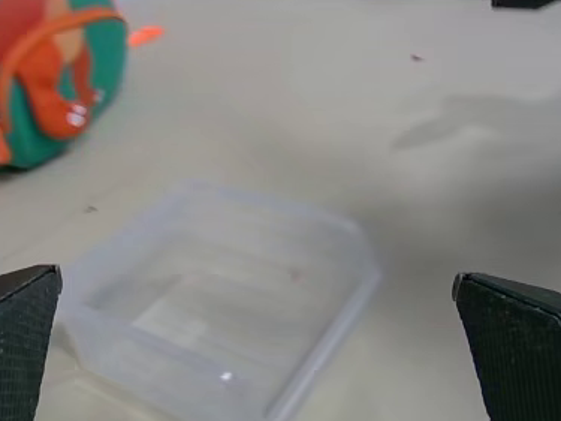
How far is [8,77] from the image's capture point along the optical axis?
0.373 meters

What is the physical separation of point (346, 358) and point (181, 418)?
0.227ft

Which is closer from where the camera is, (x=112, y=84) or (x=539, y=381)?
(x=539, y=381)

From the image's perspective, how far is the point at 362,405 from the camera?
21.6 centimetres

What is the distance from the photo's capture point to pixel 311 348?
0.793 feet

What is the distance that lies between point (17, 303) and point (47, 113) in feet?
1.130

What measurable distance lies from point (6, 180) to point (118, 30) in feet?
0.471

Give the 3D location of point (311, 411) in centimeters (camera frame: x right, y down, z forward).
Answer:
(1.1, 7.4, 21.4)

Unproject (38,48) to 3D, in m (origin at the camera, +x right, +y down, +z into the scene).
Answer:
(-0.159, -0.107, 0.380)

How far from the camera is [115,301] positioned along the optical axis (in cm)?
27.6

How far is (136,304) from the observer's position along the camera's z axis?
0.274m

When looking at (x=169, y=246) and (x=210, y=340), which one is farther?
(x=169, y=246)

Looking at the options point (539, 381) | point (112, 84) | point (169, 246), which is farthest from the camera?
point (112, 84)

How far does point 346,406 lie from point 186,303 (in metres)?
0.094

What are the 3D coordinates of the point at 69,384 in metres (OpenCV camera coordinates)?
(-0.087, 0.071, 0.231)

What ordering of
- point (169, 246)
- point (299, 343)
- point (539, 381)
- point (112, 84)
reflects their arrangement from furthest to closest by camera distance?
point (112, 84)
point (169, 246)
point (299, 343)
point (539, 381)

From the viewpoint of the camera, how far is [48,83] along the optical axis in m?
0.386

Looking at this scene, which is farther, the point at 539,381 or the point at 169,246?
the point at 169,246

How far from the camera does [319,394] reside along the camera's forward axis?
0.220 metres

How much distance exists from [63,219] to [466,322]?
0.300 meters

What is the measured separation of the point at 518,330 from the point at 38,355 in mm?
71

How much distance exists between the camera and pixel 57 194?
38.4 cm

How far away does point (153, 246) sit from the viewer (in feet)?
1.042
